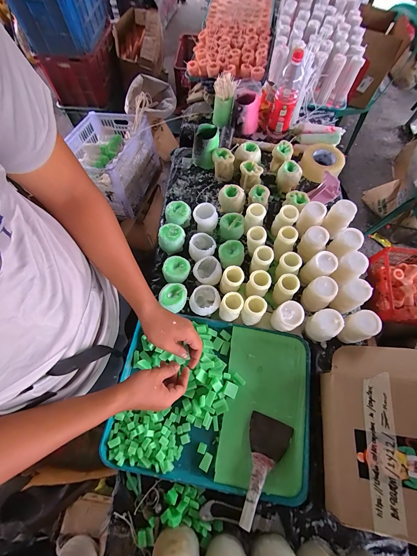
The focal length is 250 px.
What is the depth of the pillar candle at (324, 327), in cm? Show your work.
Edges: (304, 325), (344, 325)
Physical span ≈ 9.5 cm
Span in pixels = 344 - 304 = 40 px
Distance = focal length · physical span / span in pixels = 250 · 9.5 / 40 = 59.4 cm
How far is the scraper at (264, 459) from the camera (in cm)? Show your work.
Edges: (277, 420), (239, 527)
Physical span ≈ 23.5 cm
Span in pixels = √((277 - 239)² + (527 - 420)²) = 114 px
Distance = focal length · physical span / span in pixels = 250 · 23.5 / 114 = 51.5 cm
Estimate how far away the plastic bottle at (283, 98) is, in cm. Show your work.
Edges: (301, 48), (274, 137)
Physical span ≈ 31.1 cm
Span in pixels = √((301 - 274)² + (137 - 48)²) = 93 px
Distance = focal length · physical span / span in pixels = 250 · 31.1 / 93 = 83.6 cm
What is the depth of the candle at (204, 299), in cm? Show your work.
Edges: (188, 300), (220, 300)
Physical span ≈ 8.4 cm
Span in pixels = 220 - 188 = 32 px
Distance = focal length · physical span / span in pixels = 250 · 8.4 / 32 = 65.6 cm
